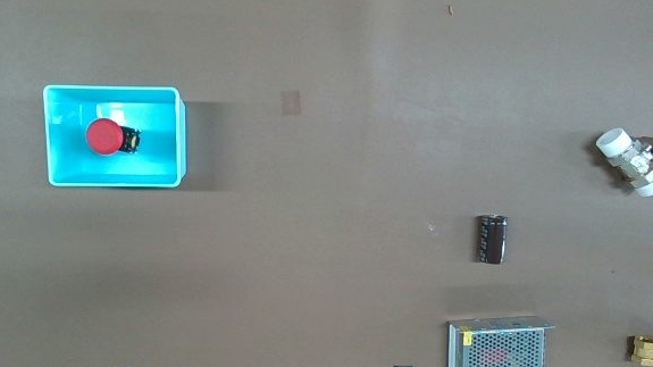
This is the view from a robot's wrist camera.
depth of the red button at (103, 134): 0.47 m.
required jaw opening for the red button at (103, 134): 0.04 m.
